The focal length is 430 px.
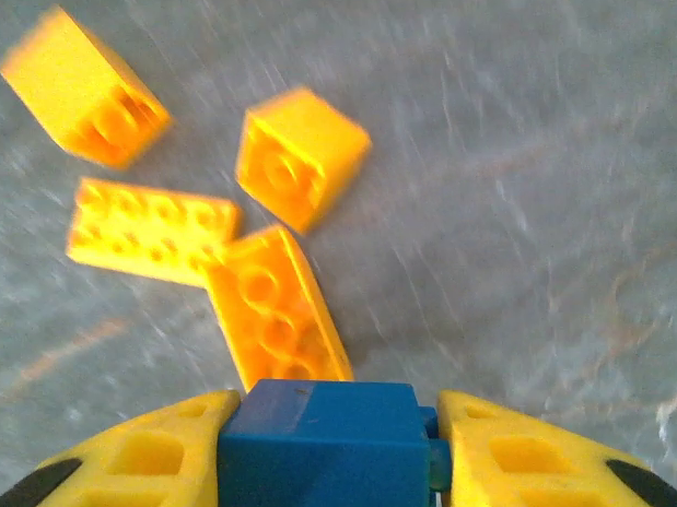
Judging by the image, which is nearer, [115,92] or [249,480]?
[249,480]

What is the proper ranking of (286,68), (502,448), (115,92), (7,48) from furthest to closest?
(7,48), (286,68), (115,92), (502,448)

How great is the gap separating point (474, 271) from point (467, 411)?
79 mm

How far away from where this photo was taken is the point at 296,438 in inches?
2.85

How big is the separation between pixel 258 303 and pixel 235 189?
0.166 feet

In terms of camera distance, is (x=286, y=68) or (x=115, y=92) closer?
(x=115, y=92)

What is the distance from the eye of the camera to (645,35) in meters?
0.148

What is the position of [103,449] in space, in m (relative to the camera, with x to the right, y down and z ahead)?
(-0.037, 0.031, 0.067)

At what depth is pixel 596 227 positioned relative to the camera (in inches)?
5.78

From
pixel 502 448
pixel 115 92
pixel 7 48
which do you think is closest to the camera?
pixel 502 448

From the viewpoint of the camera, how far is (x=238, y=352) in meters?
0.141

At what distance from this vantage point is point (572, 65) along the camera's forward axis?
0.152 meters

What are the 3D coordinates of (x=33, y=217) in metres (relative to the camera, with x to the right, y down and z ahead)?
(-0.130, -0.015, 0.180)

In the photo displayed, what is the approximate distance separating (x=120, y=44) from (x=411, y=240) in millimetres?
147

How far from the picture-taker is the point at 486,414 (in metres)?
0.079

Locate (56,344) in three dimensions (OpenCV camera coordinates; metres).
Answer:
(-0.116, 0.038, 0.175)

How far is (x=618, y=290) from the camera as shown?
144 millimetres

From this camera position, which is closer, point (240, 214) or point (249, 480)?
point (249, 480)

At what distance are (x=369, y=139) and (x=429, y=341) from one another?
0.255ft

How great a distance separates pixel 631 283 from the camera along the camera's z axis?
0.472ft

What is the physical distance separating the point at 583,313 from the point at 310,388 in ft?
0.343

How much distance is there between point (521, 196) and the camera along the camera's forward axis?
151mm
